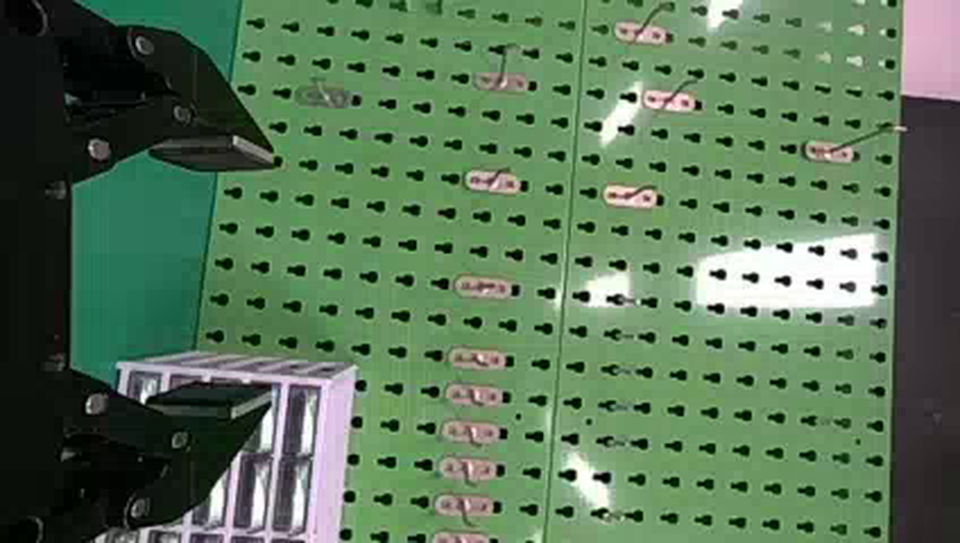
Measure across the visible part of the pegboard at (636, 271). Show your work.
Physical size ~ 97.7 cm
Opposite edges: (209, 271), (890, 271)
Apparent size = 890 - 209 = 681 px
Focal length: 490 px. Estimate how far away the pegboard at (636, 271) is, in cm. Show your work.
Distance from the camera = focal length * physical size / apparent size = 490 * 97.7 / 681 = 70.3 cm
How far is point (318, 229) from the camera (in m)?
0.674
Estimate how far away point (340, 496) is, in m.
0.627
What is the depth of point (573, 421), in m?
0.676
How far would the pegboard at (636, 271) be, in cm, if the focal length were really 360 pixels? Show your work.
Distance from the camera = focal length * physical size / apparent size = 360 * 97.7 / 681 = 51.6 cm
